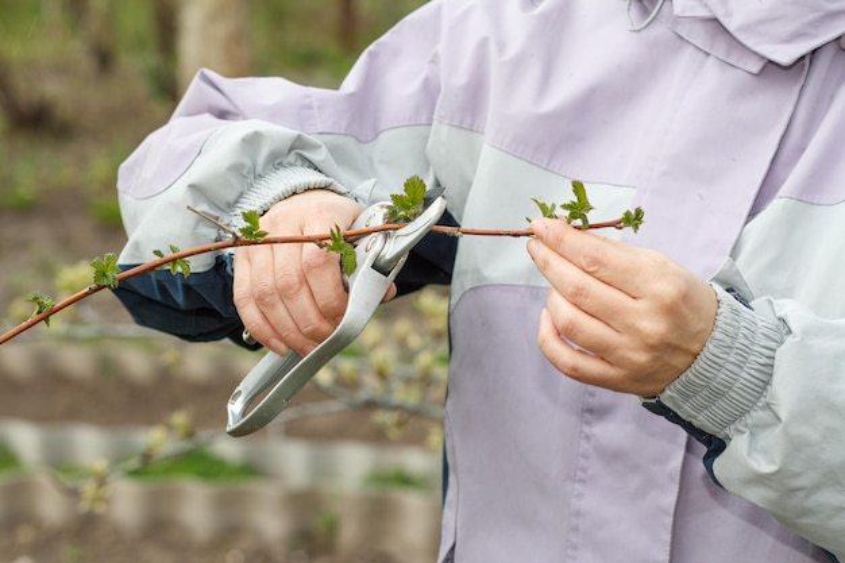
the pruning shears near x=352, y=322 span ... 8 inches
